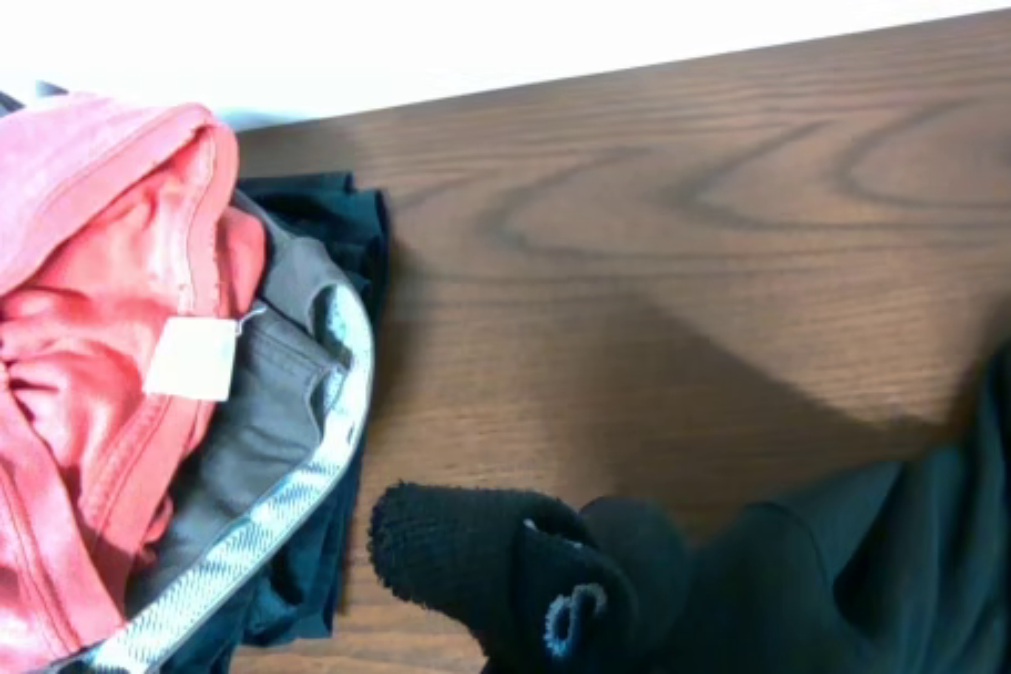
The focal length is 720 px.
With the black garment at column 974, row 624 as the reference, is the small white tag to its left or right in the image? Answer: left
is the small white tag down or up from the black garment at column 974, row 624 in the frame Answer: up
